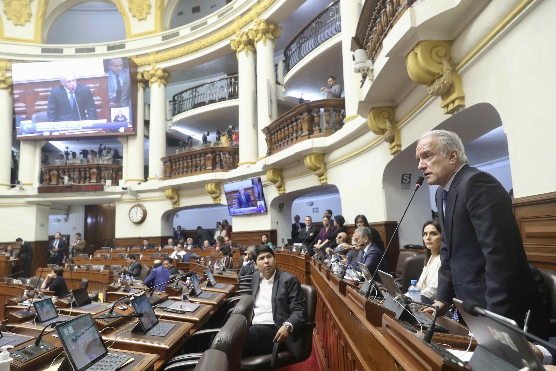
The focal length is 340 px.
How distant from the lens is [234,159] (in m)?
9.75

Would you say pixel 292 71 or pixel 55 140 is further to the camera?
pixel 55 140

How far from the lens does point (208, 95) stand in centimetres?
1112

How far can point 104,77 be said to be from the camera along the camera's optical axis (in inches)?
450

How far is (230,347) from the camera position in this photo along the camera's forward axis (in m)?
1.50

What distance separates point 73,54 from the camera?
12.4 metres

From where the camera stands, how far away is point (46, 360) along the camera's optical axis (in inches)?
77.0

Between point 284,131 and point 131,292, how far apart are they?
14.0ft

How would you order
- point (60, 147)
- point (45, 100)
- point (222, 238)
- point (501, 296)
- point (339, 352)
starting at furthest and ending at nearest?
point (60, 147)
point (45, 100)
point (222, 238)
point (339, 352)
point (501, 296)

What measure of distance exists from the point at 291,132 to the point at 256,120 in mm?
2760

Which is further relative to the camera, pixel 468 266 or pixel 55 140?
pixel 55 140

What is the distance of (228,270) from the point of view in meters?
5.82

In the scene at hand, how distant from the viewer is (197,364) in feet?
3.94

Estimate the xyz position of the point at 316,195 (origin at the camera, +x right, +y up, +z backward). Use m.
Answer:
(1.34, -0.34, -11.98)

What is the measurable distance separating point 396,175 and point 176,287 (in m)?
3.22

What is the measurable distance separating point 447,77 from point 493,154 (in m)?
4.93

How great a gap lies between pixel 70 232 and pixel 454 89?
16290mm

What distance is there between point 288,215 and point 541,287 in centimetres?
705

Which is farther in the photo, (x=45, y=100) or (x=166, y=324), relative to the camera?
(x=45, y=100)

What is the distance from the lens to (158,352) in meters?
2.03

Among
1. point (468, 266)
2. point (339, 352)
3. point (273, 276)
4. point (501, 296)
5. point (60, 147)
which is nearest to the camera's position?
point (501, 296)

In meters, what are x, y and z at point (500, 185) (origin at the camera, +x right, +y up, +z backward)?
(0.86, 0.00, -1.32)

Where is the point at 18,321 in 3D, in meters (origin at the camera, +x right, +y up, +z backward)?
(-2.42, -1.27, -3.18)
